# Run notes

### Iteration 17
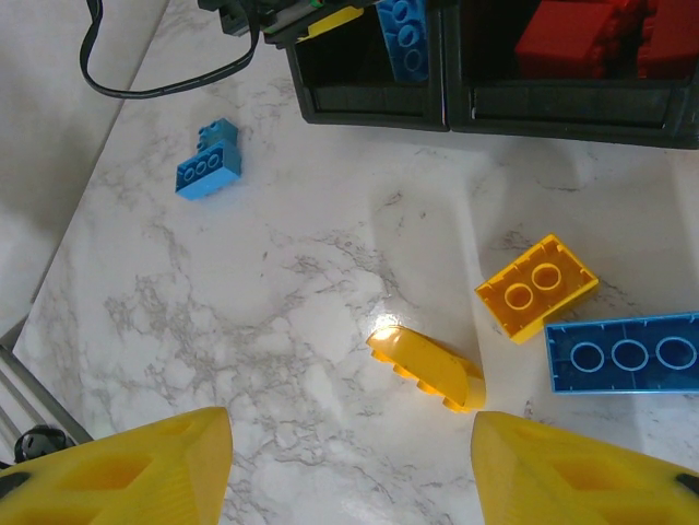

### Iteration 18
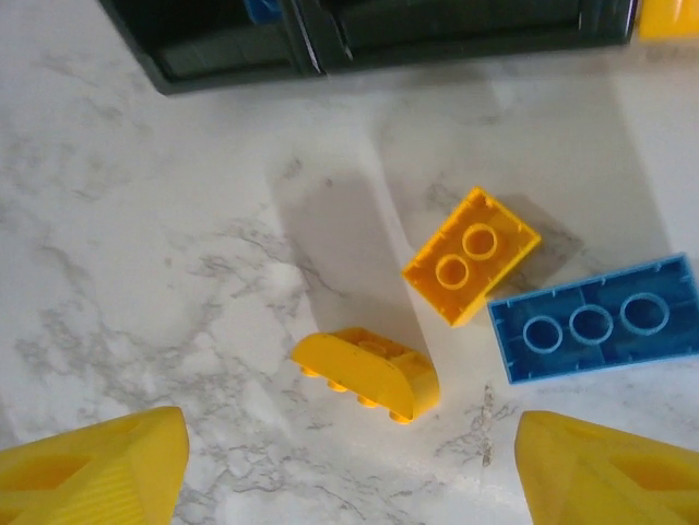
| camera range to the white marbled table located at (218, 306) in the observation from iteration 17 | 0.36 m |
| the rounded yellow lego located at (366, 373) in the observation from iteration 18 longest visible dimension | 0.06 m |
